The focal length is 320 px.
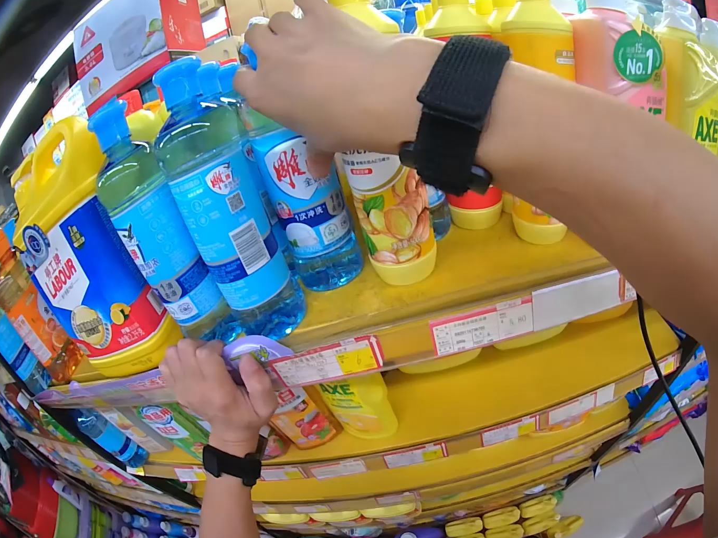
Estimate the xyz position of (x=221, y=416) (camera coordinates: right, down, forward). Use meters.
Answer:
(-0.126, 0.124, 0.243)

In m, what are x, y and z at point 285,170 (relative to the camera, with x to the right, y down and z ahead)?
(-0.058, -0.074, 0.232)

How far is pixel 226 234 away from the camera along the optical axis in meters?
0.207

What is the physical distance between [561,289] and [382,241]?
0.499 ft

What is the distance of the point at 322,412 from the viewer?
16.40 inches

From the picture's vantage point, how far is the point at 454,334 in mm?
245

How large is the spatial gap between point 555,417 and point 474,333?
11.79 inches

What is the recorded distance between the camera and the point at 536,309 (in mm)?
234

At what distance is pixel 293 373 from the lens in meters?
0.262

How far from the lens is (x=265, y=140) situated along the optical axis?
8.73 inches

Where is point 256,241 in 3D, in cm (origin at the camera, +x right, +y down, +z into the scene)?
(-7.4, -2.0, 22.4)

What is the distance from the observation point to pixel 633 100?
0.509 ft

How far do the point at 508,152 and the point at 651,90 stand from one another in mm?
217

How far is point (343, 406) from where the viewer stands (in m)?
0.382

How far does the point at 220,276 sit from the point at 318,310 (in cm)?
9.1

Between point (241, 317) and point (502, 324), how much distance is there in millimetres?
228

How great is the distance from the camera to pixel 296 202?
0.248 meters

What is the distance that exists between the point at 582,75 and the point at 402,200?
18.5cm
